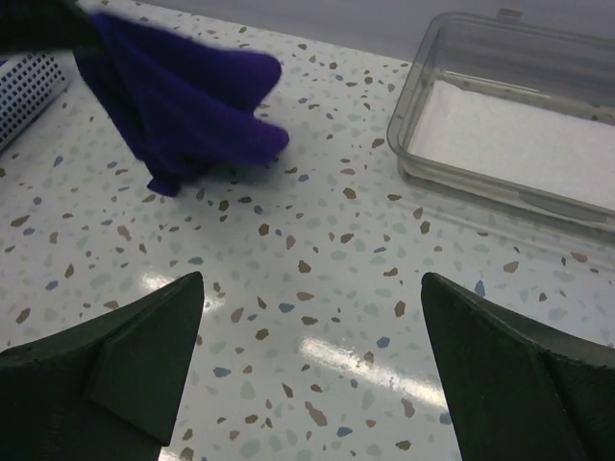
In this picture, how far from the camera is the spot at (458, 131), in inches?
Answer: approx. 21.7 in
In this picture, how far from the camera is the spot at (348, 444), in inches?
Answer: approx. 15.3 in
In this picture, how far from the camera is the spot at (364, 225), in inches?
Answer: approx. 20.0 in
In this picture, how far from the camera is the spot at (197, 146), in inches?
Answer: approx. 15.2 in
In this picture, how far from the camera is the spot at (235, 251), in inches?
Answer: approx. 19.6 in
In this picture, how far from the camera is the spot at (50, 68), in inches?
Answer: approx. 24.3 in
